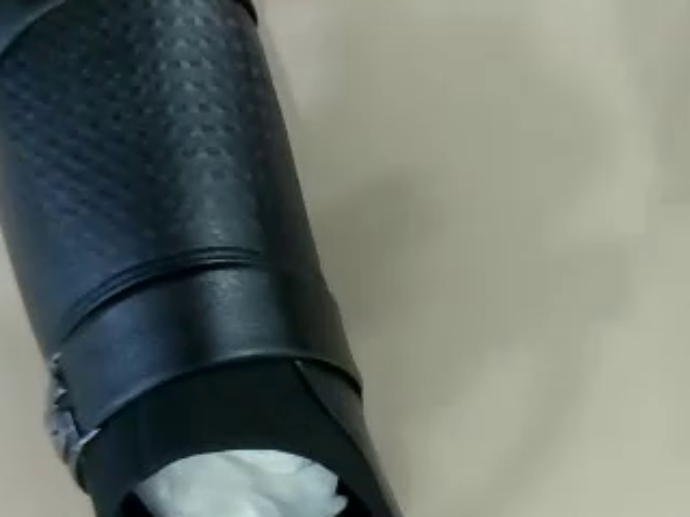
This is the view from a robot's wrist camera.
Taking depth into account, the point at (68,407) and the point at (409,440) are 133 millimeters apart.
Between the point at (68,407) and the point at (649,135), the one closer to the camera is the point at (68,407).
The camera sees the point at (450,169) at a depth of 245 millimeters.
